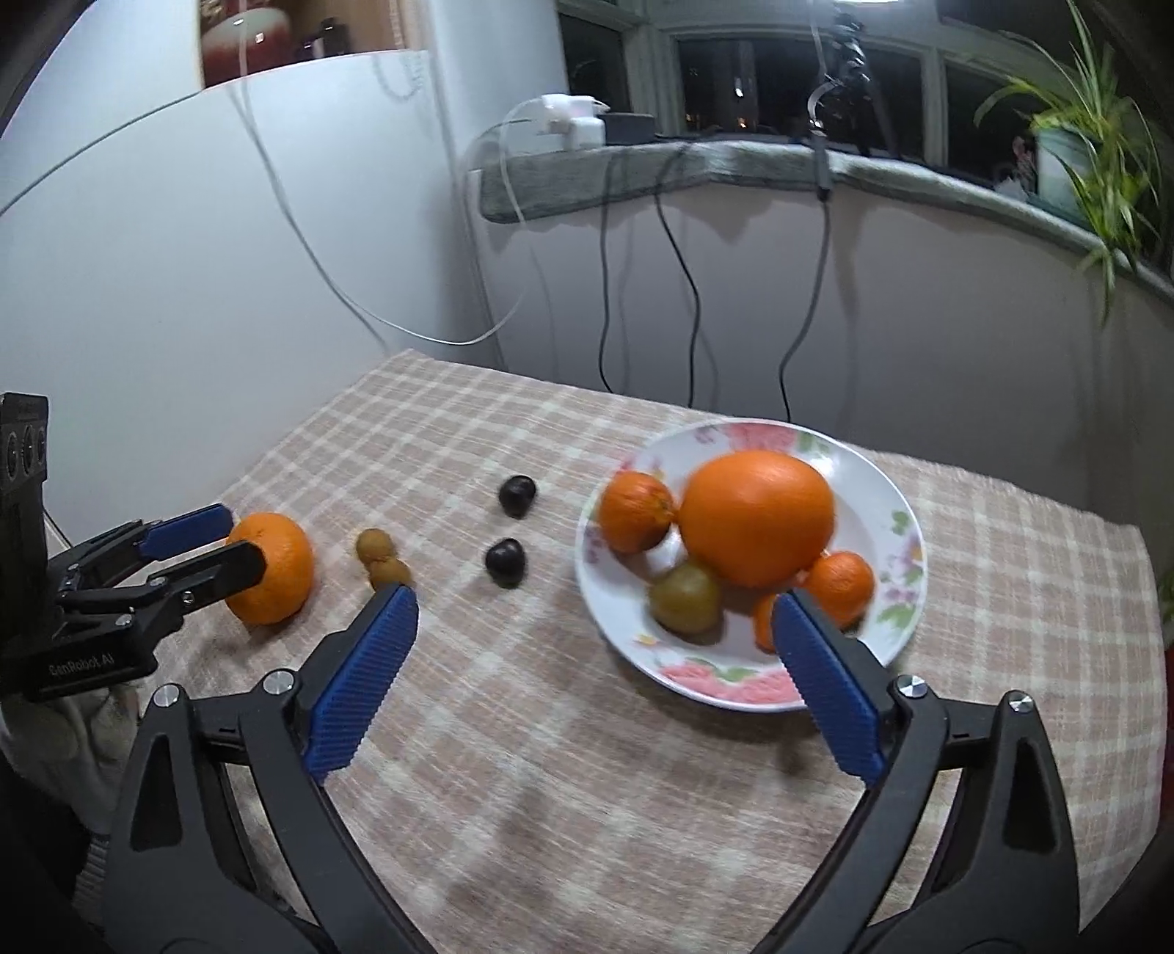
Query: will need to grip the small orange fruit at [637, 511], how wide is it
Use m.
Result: 0.035 meters
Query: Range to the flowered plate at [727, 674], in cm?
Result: 16.5 centimeters
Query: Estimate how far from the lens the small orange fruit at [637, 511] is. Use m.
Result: 0.201 meters
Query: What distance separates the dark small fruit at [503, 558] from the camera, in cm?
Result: 23.7 centimeters
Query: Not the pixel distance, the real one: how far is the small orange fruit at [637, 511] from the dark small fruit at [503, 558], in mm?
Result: 82 millimeters
